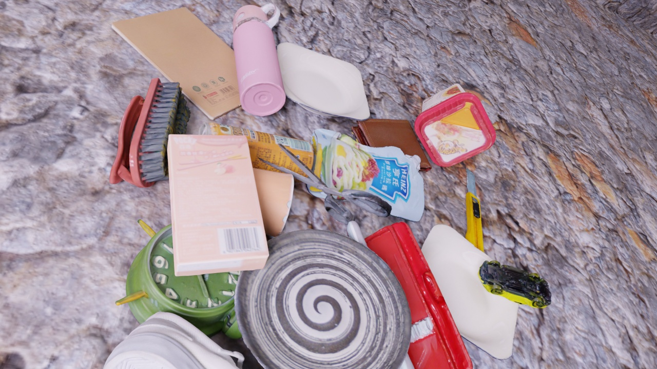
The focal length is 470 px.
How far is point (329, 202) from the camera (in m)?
0.569
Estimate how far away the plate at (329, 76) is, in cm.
78.8
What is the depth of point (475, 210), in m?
0.782
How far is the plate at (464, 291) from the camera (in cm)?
64.7
